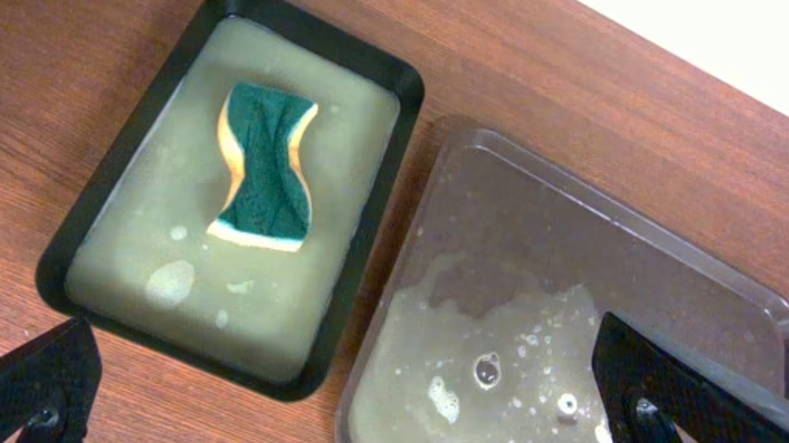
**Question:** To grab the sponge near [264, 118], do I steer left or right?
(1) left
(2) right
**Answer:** 1

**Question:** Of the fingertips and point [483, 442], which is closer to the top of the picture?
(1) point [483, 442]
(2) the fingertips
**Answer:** 2

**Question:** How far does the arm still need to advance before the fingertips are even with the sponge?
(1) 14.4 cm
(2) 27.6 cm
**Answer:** 2

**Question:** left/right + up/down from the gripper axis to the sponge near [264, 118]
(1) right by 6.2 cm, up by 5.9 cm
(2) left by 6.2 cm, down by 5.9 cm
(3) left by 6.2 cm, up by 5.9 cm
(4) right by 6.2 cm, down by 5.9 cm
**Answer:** 2

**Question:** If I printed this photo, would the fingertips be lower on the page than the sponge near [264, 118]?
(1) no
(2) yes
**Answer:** 2

